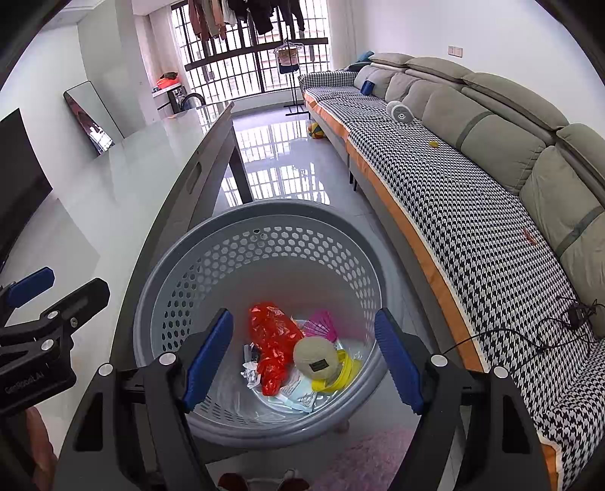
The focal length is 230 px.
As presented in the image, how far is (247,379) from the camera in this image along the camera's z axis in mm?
347

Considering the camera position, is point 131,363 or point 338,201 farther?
point 338,201

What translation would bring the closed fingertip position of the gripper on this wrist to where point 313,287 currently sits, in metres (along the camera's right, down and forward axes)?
(0.013, 0.008, 0.212)

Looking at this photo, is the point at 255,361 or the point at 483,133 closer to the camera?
the point at 255,361

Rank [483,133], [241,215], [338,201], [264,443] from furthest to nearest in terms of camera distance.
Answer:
[338,201]
[483,133]
[241,215]
[264,443]

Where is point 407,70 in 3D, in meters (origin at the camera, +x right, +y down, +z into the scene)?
(0.874, -1.574, 1.331)

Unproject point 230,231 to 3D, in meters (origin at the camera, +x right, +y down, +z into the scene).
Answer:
(-0.095, -0.034, 0.288)

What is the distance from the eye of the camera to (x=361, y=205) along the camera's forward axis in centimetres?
136.1

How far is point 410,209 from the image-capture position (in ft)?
2.200

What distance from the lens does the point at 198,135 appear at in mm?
453

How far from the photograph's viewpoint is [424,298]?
0.691 meters

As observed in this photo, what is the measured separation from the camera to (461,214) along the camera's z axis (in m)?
0.590

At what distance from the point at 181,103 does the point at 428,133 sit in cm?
304.9

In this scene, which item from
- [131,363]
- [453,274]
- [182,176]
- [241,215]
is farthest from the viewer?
[453,274]

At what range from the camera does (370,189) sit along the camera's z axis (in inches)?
41.01

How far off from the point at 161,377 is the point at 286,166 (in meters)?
1.884

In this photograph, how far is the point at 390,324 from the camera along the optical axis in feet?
0.314

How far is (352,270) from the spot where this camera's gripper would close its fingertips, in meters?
0.143

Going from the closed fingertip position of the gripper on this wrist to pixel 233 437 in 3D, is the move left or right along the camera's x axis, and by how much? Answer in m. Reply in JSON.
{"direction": "left", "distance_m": 0.046}

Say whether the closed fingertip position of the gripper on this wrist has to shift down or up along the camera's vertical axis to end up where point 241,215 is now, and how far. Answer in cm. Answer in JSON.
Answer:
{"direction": "up", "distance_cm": 9.0}

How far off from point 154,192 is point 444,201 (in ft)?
2.514

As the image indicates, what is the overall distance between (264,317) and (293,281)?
78mm

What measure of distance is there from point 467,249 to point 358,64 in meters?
2.659

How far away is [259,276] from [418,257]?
1.737 ft

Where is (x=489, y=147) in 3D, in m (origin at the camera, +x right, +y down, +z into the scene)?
(0.855, -0.508, 0.726)

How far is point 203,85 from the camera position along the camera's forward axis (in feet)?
8.906

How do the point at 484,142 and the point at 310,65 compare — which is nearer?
the point at 484,142
